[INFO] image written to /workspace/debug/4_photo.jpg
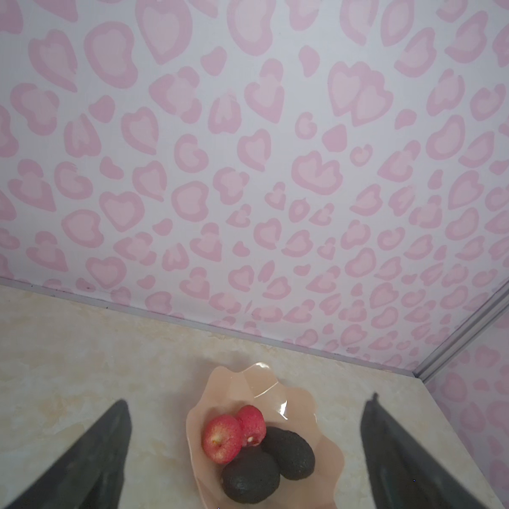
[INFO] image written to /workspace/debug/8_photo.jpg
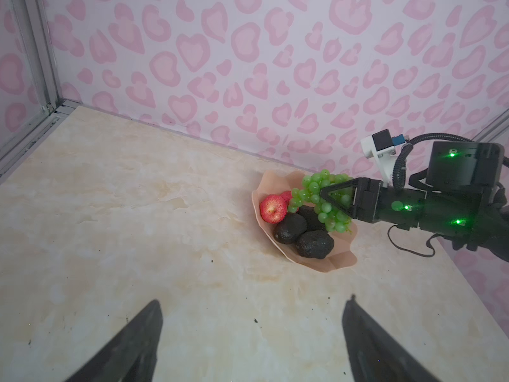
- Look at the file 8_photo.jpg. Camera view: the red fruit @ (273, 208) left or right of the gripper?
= right
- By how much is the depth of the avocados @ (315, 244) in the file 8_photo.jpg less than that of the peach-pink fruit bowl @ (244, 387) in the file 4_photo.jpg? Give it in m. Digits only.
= 0.081
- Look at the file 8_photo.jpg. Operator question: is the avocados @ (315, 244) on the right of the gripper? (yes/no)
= yes
